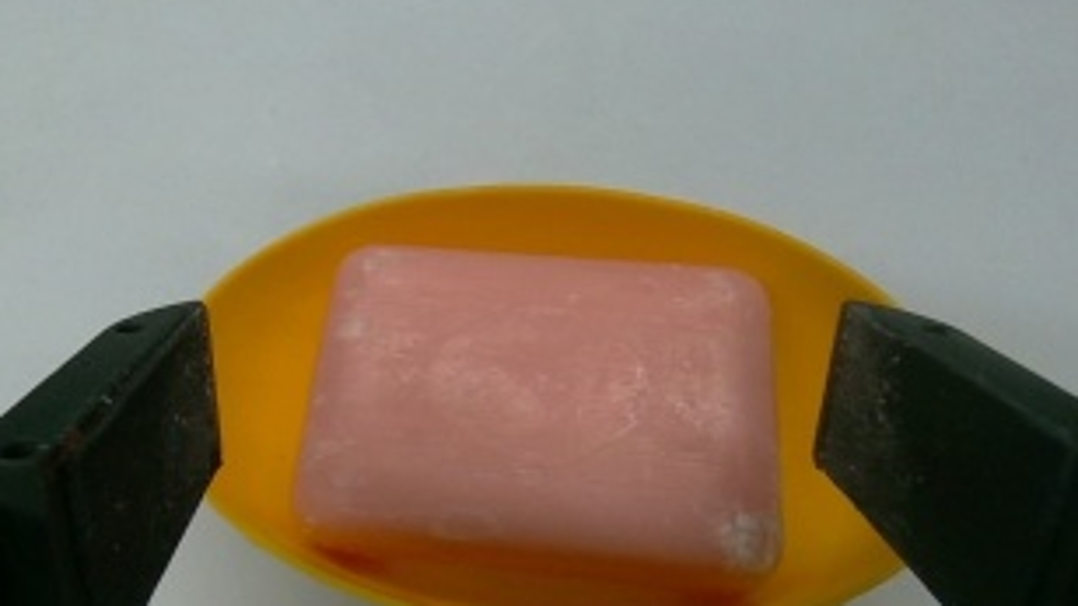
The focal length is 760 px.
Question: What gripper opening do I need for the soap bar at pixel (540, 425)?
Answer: About 5.1cm across.

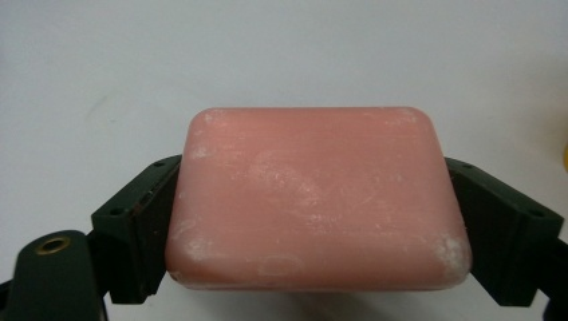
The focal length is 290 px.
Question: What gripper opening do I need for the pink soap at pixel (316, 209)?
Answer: About 4.7cm across.

